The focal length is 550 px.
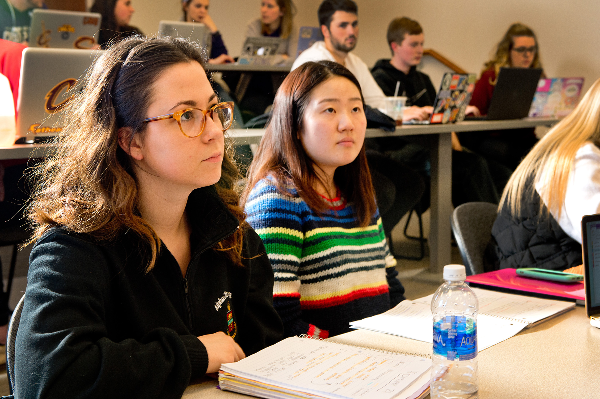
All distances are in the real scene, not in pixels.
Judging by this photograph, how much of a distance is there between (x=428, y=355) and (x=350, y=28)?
2.69m

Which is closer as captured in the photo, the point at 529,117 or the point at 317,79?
the point at 317,79

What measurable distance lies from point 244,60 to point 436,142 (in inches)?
61.4

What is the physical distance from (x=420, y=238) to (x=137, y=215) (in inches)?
117

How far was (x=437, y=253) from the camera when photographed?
3.02 meters

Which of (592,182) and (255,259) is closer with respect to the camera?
(255,259)

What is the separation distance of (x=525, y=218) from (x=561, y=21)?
4.01m

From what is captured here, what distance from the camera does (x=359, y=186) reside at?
58.8 inches

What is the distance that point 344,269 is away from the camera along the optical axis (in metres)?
1.34

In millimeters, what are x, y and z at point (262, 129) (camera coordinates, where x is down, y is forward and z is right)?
(-325, 2527, -171)

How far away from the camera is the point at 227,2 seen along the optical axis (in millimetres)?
6277

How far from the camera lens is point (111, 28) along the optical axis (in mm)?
3898

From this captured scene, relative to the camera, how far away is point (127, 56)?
0.93m

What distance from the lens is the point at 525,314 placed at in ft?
3.49

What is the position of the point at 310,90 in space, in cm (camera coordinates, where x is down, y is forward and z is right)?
(-28, 143, 3)

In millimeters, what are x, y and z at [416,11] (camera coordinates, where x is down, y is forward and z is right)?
(-2002, 5840, 1235)

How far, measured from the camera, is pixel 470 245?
1.70 meters

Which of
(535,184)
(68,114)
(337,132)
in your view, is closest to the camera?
(68,114)

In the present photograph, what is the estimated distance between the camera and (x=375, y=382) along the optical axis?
73 cm

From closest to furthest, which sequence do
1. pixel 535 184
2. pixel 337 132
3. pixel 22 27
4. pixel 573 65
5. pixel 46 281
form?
1. pixel 46 281
2. pixel 337 132
3. pixel 535 184
4. pixel 22 27
5. pixel 573 65

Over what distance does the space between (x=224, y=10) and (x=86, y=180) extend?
5766 mm

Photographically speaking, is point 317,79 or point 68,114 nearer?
point 68,114

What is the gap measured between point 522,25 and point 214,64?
2.70 metres
